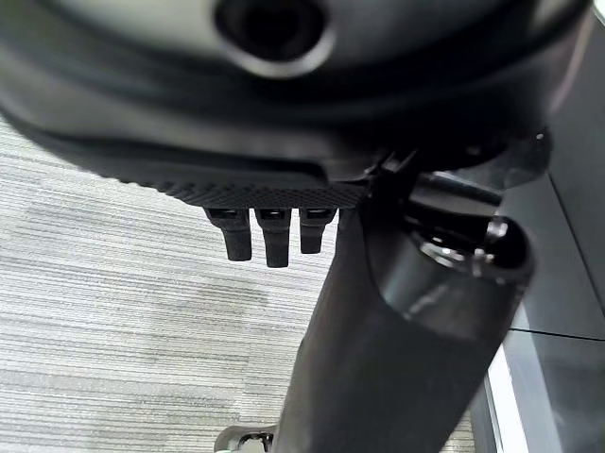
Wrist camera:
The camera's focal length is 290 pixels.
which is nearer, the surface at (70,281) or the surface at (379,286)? surface at (379,286)
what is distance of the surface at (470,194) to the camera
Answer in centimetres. 7.2
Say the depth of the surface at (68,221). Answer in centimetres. 53.3
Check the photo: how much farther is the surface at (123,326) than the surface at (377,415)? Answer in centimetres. 42.6
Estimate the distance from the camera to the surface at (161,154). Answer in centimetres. 6.7
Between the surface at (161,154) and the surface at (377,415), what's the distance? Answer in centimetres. 8.6
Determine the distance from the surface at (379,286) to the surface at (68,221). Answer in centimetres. 66.6
